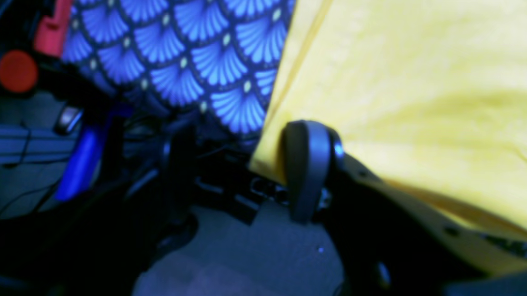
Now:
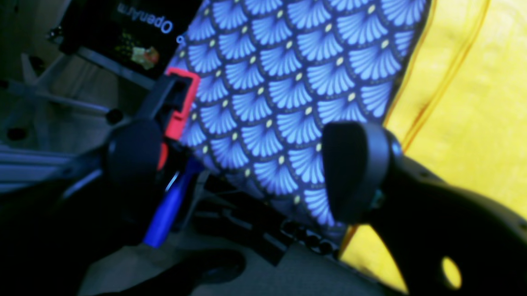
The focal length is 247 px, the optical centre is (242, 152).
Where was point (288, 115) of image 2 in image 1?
[187, 5]
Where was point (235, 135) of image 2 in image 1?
[127, 40]
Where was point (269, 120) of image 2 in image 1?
[166, 16]
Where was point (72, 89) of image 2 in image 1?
hidden
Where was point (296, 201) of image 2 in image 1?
[203, 109]
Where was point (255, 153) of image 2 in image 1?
[152, 59]
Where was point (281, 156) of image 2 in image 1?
[183, 58]
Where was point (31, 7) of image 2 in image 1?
out of view
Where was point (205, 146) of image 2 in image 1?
[92, 59]
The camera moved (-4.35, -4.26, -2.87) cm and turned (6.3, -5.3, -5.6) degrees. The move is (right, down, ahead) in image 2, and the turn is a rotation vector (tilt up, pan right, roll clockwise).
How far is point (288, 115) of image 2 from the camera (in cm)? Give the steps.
Match in image 1: (187, 5)
Lens distortion: small
Without the rotation = (187, 5) rotated by (-6.3, 5.3, 5.6) degrees = (225, 38)
Disparity in y = 38 - 115 = -77 px
Pixels from centre = 38 - 152 = -114 px
Depth = (focal length × move down - pixels from centre × move ahead) / disparity = (247 × (-4.26) - (-114) × (-2.87)) / (-77) = (-1052.22 - 327.18) / (-77) = -1379.4 / (-77) = 17.9 cm
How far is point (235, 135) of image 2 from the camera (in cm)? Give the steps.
Match in image 1: (127, 40)
Lens distortion: small
Without the rotation = (127, 40) rotated by (-6.3, 5.3, 5.6) degrees = (167, 66)
Disparity in y = 66 - 135 = -69 px
Pixels from centre = 66 - 152 = -86 px
Depth = (focal length × move down - pixels from centre × move ahead) / disparity = (247 × (-4.26) - (-86) × (-2.87)) / (-69) = (-1052.22 - 246.82) / (-69) = -1299.04 / (-69) = 18.8 cm
